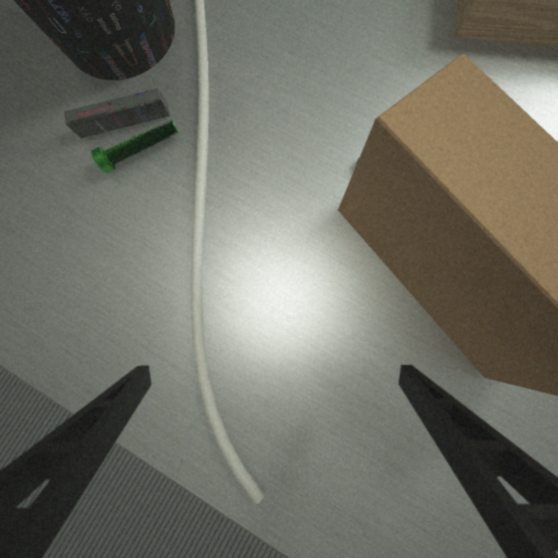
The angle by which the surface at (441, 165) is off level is 0°.
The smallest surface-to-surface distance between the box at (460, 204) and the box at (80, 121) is 13.2 centimetres.
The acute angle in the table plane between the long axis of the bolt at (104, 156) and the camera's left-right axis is 27°.
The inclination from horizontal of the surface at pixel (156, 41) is 84°.
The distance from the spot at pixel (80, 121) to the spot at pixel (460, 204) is 22.2 centimetres.
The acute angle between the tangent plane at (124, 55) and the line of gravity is 5°.
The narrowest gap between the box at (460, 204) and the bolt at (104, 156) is 11.5 centimetres.
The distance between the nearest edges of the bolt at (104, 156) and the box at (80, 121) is 1.0 centimetres.
